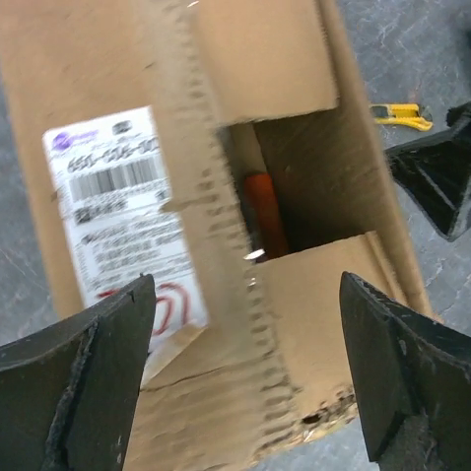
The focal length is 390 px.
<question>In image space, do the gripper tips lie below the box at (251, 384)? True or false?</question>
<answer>False.</answer>
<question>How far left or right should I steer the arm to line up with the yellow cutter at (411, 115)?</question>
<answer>That's 19.3 cm to the right.</answer>
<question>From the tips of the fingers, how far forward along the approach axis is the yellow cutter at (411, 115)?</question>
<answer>About 32.1 cm along the axis.</answer>
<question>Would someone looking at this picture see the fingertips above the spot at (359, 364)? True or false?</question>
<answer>True.</answer>
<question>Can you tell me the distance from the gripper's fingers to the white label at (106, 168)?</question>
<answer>Roughly 9.0 cm.</answer>
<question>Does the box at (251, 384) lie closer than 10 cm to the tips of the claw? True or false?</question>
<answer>true</answer>
